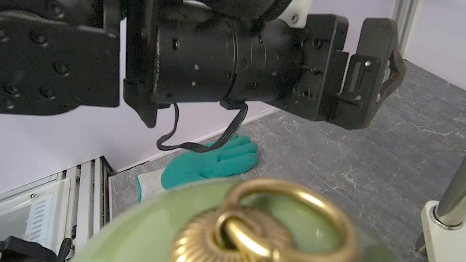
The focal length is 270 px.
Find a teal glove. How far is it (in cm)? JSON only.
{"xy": [232, 160], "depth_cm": 46.7}
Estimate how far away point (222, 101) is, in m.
0.17
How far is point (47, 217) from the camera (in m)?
0.47
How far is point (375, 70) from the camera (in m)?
0.16
